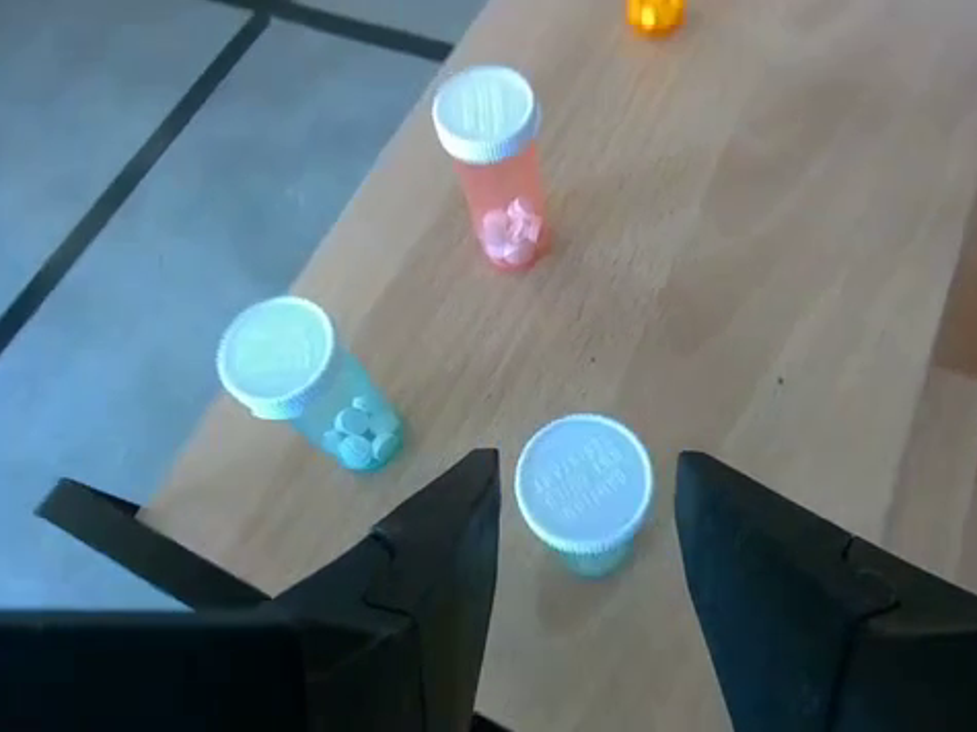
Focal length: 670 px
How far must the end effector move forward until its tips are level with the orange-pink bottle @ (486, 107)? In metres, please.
0.085
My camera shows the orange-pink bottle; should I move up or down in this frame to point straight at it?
up
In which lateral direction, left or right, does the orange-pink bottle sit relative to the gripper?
left
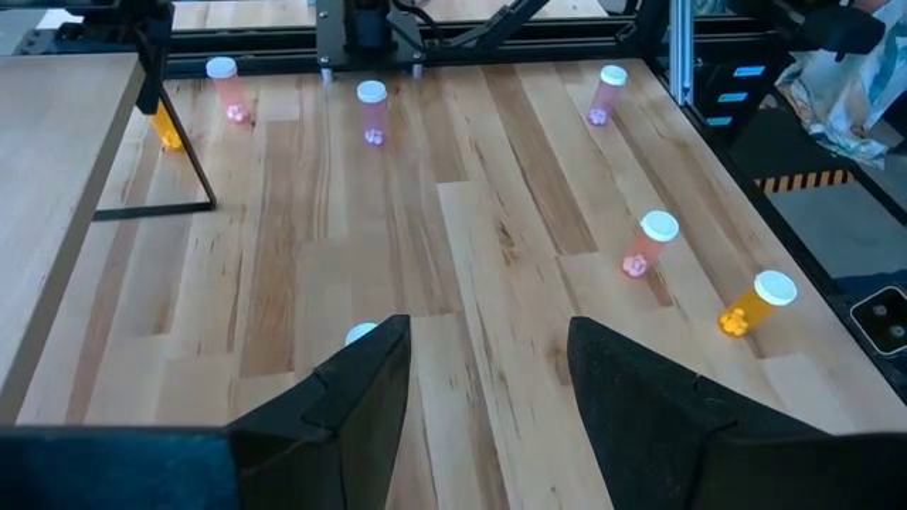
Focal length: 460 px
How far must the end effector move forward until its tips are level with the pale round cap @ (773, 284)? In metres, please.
0.209
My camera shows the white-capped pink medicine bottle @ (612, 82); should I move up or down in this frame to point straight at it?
up
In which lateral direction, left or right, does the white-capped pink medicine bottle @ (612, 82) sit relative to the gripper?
right
